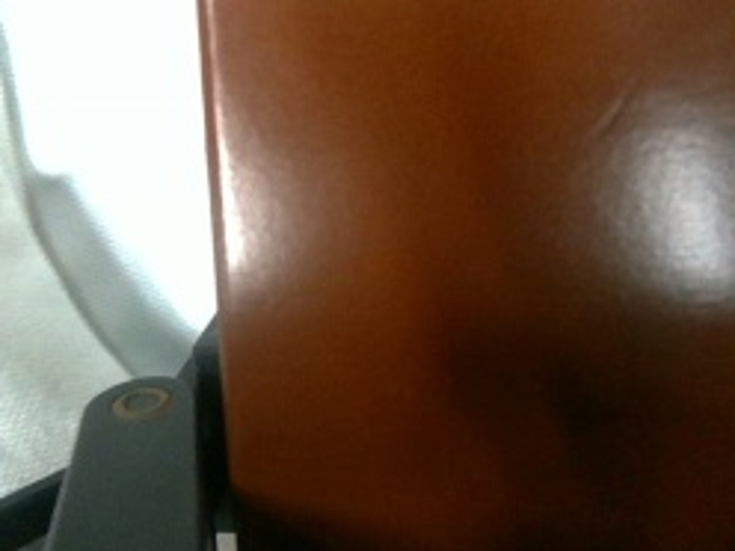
- Quick one: depth of the point at (422, 513) in metres?
= 0.069
- is the point at (13, 69) further away than 0.06 m from cam
= yes
- Report the depth value at the point at (45, 300). I need it in metres.
= 0.110
- The point at (16, 549) is how far from the camera in metres?
= 0.072
- Identify the one closer to the camera: the point at (19, 312) or the point at (523, 342).
= point at (523, 342)
- How far away does the point at (155, 433) sit from the point where this was shot in metres?
= 0.072
